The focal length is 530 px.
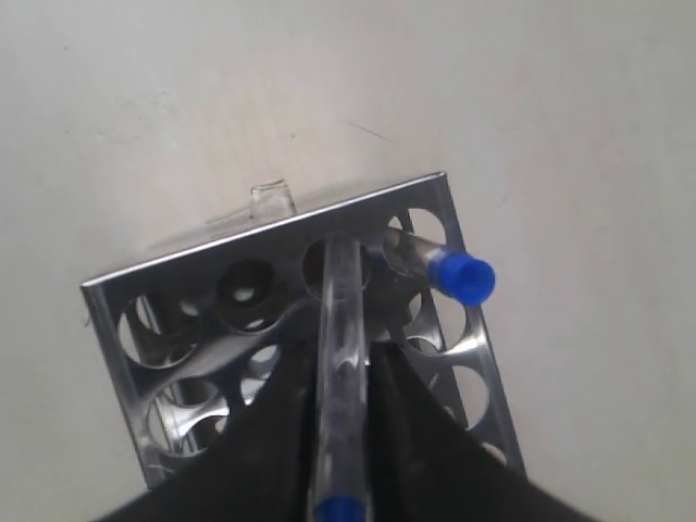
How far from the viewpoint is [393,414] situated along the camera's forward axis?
0.086m

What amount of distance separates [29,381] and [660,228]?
0.311m

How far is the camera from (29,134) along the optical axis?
21.3cm

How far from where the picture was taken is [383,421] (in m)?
0.091

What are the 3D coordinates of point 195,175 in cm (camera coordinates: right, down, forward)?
(-6.4, -2.7, 22.9)

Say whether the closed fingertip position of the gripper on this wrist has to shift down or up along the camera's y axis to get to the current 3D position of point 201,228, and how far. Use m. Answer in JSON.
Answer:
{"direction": "up", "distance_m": 0.036}

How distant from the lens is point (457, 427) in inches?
3.26

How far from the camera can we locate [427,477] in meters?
0.069

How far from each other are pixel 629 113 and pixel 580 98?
0.030 meters

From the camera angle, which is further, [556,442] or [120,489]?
[556,442]

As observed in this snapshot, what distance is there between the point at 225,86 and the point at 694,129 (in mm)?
250

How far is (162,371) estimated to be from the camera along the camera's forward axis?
14.6cm

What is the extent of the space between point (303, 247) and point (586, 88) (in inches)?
7.81

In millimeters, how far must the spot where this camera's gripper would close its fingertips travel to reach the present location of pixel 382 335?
46

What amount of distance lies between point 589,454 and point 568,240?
4.48 inches

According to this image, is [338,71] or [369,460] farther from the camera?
[338,71]

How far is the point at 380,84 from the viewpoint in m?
0.249

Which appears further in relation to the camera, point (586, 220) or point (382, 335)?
point (586, 220)

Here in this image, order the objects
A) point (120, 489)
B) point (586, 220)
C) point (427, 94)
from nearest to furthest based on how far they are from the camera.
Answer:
point (120, 489) < point (427, 94) < point (586, 220)

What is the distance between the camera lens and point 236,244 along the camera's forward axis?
0.150m

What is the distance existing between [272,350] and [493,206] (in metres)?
0.152

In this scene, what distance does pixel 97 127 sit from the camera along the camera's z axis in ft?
0.719

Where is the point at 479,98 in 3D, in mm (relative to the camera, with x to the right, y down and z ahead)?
(65, -68, 262)

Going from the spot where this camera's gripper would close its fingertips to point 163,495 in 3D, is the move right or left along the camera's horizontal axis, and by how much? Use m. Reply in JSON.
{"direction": "left", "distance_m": 0.021}

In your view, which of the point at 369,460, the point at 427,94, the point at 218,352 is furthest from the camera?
the point at 427,94

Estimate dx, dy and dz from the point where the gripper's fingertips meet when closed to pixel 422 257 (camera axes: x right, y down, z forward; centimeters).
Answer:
(2.2, -2.7, 3.0)

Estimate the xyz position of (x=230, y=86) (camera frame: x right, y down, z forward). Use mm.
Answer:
(-50, -65, 232)
